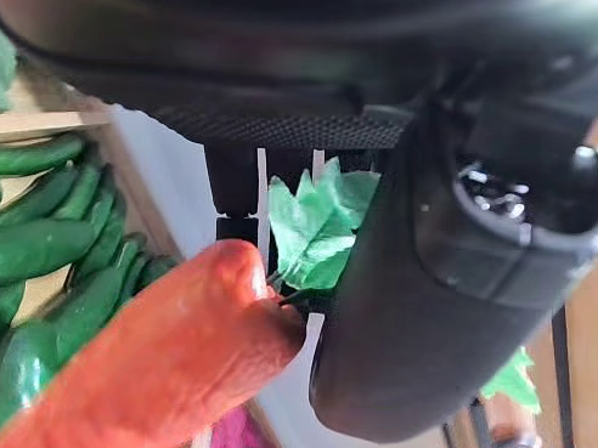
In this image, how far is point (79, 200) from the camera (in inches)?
18.75

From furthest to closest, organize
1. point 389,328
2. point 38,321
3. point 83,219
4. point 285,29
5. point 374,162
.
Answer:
point 83,219, point 38,321, point 374,162, point 389,328, point 285,29

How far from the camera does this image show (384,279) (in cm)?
6.8

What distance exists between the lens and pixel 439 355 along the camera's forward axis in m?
0.07

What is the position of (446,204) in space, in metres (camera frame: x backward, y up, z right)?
(-0.055, 0.003, 0.023)

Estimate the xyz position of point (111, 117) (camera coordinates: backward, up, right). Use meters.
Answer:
(-0.604, 0.165, -0.292)

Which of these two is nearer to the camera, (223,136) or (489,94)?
(489,94)

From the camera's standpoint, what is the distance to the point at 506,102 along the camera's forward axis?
52 millimetres

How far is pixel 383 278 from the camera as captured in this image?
0.224 feet

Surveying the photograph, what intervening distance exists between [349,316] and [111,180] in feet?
1.83

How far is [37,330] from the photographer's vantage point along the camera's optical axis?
1.044ft

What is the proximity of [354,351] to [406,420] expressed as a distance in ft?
0.09

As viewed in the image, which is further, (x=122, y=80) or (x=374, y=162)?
(x=374, y=162)

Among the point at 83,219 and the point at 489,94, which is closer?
the point at 489,94

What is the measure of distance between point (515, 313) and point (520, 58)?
41mm

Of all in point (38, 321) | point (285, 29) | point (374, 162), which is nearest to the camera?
point (285, 29)

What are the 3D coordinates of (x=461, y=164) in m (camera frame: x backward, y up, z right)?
(-0.055, 0.009, 0.025)

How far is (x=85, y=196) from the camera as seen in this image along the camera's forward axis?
0.49m

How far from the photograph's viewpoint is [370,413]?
0.298ft

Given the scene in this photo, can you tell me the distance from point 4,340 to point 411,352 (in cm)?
34.7

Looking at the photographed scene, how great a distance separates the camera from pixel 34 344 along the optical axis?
307 mm

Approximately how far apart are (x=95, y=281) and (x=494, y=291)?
1.468 ft

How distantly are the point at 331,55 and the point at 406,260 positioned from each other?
35 millimetres
